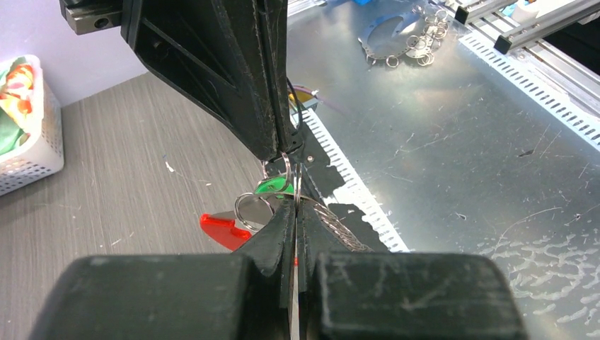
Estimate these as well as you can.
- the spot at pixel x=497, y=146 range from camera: 48 centimetres
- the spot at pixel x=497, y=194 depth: 45 centimetres
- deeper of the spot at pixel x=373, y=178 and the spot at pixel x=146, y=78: the spot at pixel x=146, y=78
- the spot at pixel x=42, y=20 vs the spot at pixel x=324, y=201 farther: the spot at pixel x=42, y=20
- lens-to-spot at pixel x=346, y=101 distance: 57 centimetres
